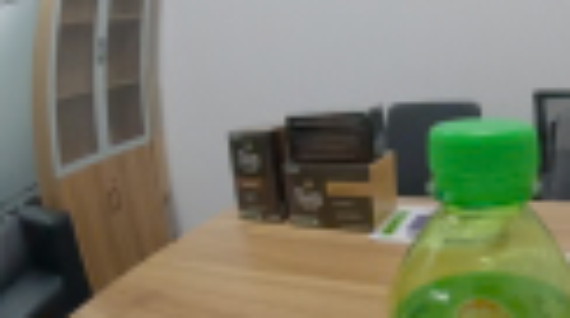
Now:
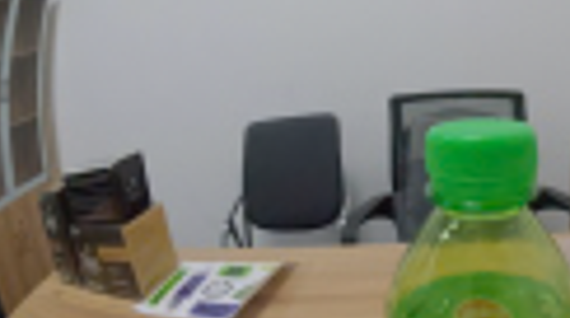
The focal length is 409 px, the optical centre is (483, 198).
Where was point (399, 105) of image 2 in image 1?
[542, 99]
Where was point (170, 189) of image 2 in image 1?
hidden
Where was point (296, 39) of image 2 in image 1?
[439, 32]
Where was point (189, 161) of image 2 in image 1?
hidden
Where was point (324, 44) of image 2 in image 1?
[466, 39]
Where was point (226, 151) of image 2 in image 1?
hidden
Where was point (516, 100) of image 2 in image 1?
out of view
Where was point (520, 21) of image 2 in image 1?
out of view
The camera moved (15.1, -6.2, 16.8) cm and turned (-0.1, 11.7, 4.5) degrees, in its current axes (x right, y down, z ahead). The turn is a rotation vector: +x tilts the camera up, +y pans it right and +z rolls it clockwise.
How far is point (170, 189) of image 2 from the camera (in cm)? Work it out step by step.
In image 1: hidden, so can't triangulate
Depth ≈ 143.3 cm
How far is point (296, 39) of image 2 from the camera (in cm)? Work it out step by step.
In image 1: (439, 32)
Lens distortion: too large to triangulate
Depth ≈ 134.7 cm
